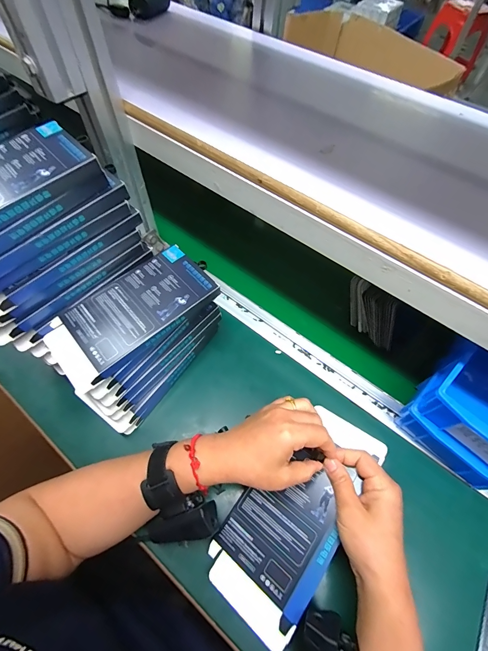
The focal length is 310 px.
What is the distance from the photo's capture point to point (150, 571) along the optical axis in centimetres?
39.6

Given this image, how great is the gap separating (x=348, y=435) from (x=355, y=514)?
0.285 feet

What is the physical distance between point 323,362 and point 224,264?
502 millimetres

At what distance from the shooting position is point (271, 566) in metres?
0.325

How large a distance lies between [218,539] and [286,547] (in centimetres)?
7.5

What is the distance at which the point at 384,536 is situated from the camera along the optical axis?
0.944 ft

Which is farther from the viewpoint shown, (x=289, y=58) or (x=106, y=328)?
(x=289, y=58)

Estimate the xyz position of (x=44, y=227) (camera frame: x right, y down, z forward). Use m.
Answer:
(-0.197, -0.097, 0.309)

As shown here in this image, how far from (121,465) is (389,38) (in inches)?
78.79

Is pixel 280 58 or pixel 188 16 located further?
pixel 188 16

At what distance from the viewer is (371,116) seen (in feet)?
1.486

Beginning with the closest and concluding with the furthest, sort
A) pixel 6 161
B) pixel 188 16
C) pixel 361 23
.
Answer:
pixel 6 161 → pixel 188 16 → pixel 361 23

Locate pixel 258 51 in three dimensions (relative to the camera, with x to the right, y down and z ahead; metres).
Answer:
(0.024, -0.444, 0.506)

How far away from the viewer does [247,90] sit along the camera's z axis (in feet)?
1.618

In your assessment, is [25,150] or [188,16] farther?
[188,16]

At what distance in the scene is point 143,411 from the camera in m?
0.407

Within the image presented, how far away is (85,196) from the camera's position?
323 mm

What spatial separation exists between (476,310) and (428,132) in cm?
29.9

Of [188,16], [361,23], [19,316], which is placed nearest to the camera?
[19,316]

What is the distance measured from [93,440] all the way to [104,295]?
0.636 feet

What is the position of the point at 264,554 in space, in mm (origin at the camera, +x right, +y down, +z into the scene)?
(22, 244, 332)

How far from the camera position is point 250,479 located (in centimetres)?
30.3

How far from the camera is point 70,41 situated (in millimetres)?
318
